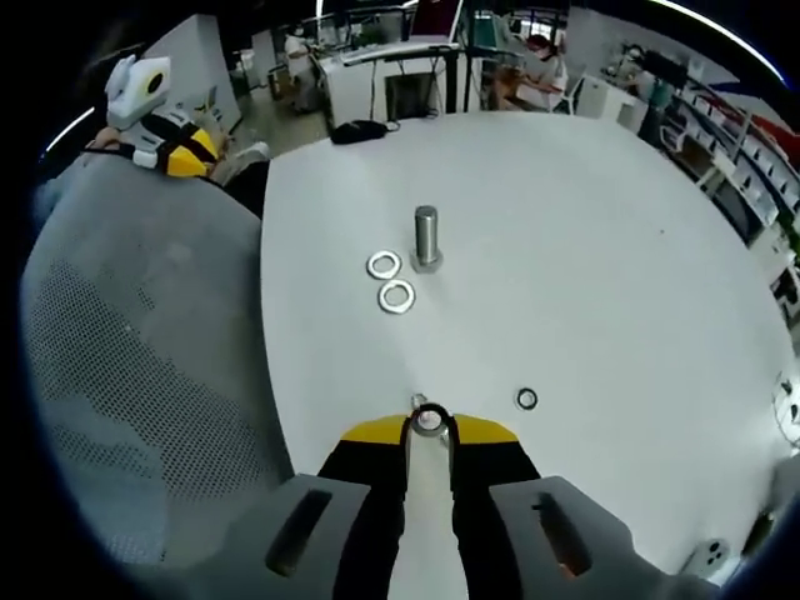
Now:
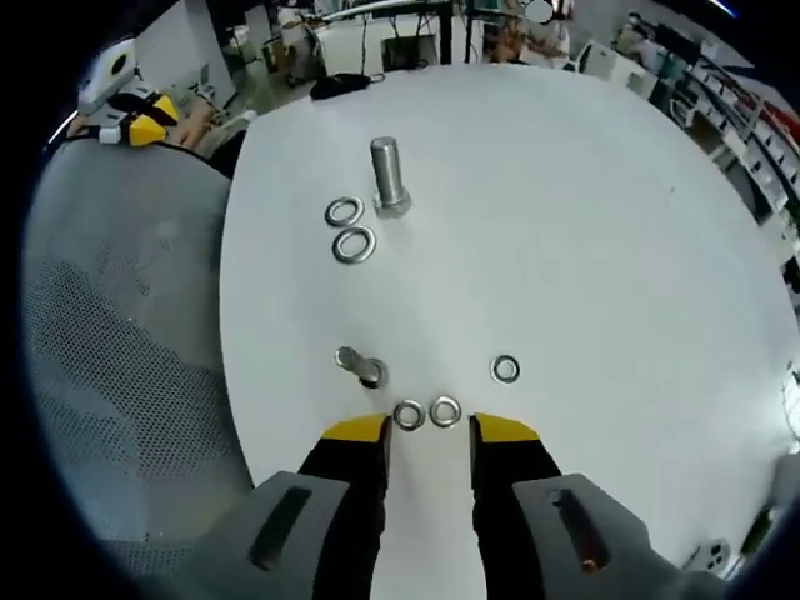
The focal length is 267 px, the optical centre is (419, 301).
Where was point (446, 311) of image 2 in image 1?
[478, 355]
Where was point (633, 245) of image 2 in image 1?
[627, 289]
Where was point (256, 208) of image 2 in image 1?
[293, 253]
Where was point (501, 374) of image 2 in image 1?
[523, 403]
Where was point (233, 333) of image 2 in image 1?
[281, 371]
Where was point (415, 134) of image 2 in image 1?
[438, 190]
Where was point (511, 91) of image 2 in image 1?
[519, 142]
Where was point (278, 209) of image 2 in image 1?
[316, 257]
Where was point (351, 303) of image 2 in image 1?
[397, 348]
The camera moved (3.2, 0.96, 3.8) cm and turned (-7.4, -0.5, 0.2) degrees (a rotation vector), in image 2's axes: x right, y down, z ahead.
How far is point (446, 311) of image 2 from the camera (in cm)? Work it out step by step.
In image 1: (478, 355)
Lens distortion: small
Corrected for the turn = (478, 355) rotated by (7.4, 0.5, -0.2) degrees = (480, 320)
Shift in x = 480 - 446 = 34 px
Pixels from centre = 480 - 419 = 61 px
Depth = (focal length * move right - pixels from centre * move ahead) / shift = (267 * 3.2 - 61 * 3.8) / 34 = (854.4 - 231.8) / 34 = 622.6 / 34 = 18.3 cm
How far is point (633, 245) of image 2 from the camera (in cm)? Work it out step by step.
In image 1: (627, 289)
Lens distortion: too large to triangulate
Depth: about 19.7 cm
